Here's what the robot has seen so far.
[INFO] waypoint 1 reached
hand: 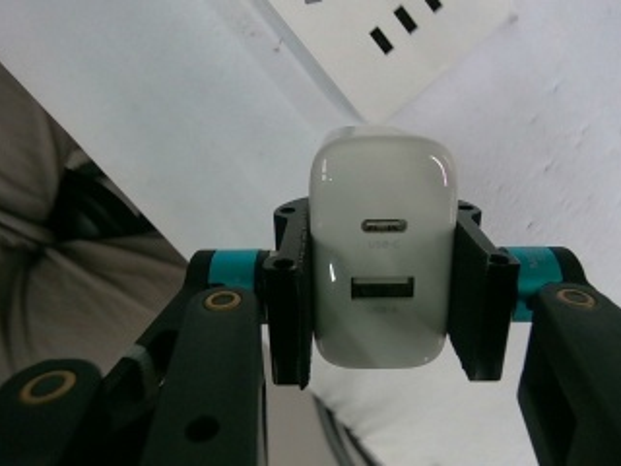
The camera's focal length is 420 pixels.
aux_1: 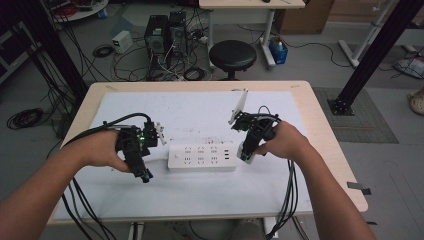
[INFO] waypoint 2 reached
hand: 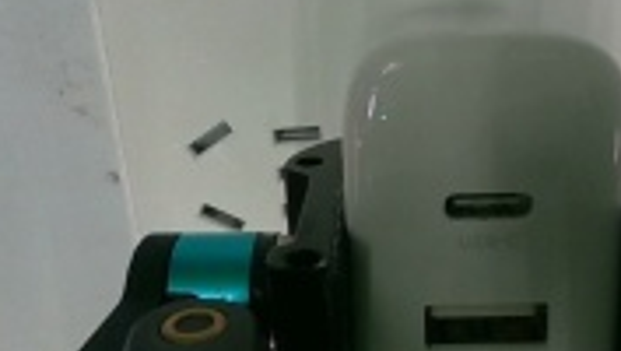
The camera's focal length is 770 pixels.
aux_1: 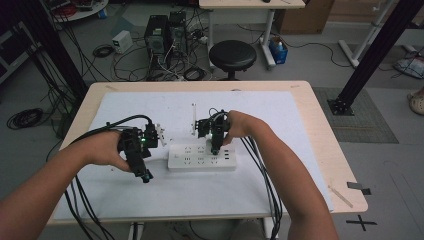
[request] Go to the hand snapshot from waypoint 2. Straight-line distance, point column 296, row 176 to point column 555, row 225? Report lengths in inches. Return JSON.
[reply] {"answer_in": 1.9}
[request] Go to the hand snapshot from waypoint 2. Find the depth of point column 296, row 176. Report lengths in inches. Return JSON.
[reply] {"answer_in": 4.8}
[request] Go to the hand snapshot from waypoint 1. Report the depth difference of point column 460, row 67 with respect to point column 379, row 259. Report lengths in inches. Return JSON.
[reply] {"answer_in": 4.9}
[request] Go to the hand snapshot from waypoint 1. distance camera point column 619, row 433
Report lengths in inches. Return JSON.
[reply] {"answer_in": 1.8}
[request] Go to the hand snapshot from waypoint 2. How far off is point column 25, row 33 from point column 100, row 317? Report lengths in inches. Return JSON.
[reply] {"answer_in": 2.4}
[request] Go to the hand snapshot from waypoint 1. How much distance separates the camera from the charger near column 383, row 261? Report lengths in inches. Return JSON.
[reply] {"answer_in": 3.7}
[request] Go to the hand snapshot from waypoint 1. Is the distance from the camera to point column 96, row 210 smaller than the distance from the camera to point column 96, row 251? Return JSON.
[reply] {"answer": false}
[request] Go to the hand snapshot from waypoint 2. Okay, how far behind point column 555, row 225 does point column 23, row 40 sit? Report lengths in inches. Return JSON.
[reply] {"answer_in": 2.8}
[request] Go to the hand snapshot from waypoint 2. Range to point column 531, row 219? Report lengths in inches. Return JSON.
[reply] {"answer_in": 3.3}
